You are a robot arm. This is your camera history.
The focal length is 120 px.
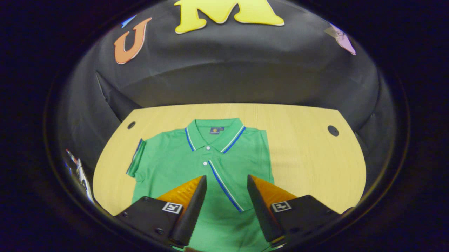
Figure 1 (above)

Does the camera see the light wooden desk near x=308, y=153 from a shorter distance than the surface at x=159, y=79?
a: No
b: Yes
b
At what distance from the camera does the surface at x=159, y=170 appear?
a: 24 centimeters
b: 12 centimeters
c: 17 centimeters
a
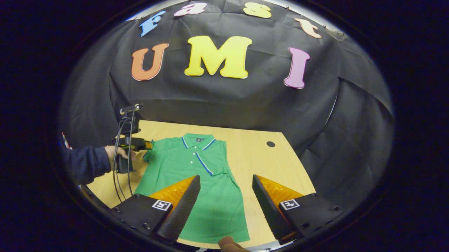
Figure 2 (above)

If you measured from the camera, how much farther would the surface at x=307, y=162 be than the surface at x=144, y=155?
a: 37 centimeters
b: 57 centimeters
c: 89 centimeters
a
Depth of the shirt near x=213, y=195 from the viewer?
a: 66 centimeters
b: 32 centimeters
b
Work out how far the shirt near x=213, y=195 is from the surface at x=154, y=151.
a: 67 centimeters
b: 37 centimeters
b
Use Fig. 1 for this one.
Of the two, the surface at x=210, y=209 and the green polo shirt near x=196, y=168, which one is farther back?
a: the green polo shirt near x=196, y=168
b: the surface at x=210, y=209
a
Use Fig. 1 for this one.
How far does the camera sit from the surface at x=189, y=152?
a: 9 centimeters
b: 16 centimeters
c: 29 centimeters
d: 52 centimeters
c
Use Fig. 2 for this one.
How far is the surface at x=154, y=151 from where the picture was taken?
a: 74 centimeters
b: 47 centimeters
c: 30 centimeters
b
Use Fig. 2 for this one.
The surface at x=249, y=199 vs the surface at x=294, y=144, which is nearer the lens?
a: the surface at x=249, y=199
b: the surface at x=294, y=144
a
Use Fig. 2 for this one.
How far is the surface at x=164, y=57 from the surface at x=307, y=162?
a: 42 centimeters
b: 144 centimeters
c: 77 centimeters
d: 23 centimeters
b
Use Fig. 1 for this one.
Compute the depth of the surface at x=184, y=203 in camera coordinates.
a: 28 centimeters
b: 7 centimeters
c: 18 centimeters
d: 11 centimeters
b
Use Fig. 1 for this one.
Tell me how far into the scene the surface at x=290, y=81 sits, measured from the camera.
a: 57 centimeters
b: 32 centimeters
b
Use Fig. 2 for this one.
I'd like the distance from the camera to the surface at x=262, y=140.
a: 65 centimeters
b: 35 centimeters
a
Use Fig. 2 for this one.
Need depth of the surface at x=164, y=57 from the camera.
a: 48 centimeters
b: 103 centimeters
a
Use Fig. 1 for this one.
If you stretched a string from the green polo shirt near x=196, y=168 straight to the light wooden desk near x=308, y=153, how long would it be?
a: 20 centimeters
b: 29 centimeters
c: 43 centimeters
b
